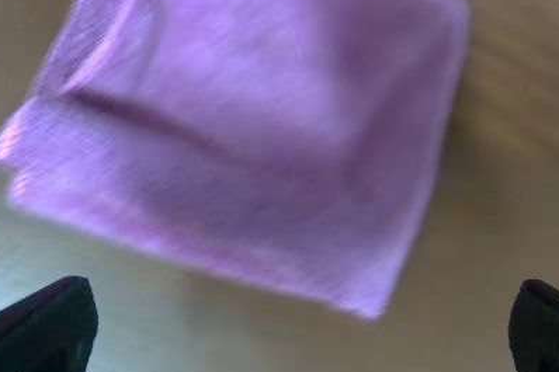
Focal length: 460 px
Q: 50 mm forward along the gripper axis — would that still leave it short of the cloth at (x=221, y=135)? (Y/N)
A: Y
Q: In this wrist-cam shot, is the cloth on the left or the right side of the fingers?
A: That's left.
